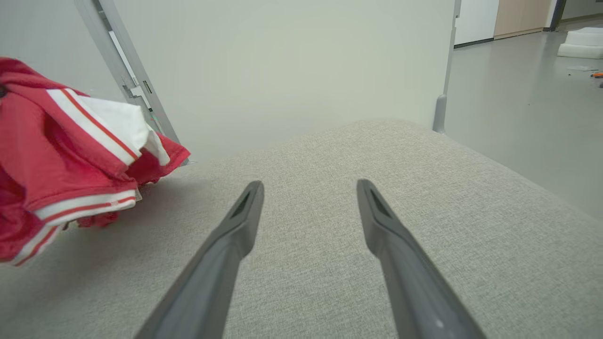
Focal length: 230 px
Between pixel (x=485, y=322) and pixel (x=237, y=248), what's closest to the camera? Pixel (x=237, y=248).
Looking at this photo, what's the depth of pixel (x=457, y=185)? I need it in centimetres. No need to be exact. 27 cm.
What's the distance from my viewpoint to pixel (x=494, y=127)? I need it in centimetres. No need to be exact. 154 cm.
